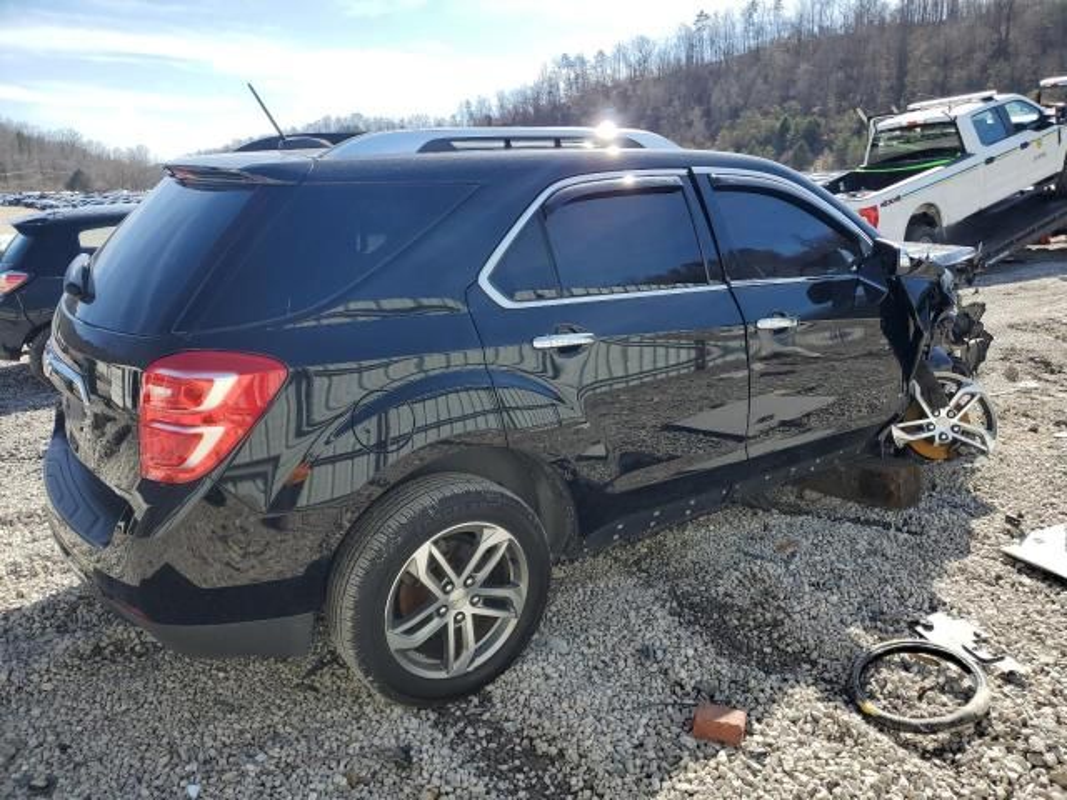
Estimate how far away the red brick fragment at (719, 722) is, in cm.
261.9
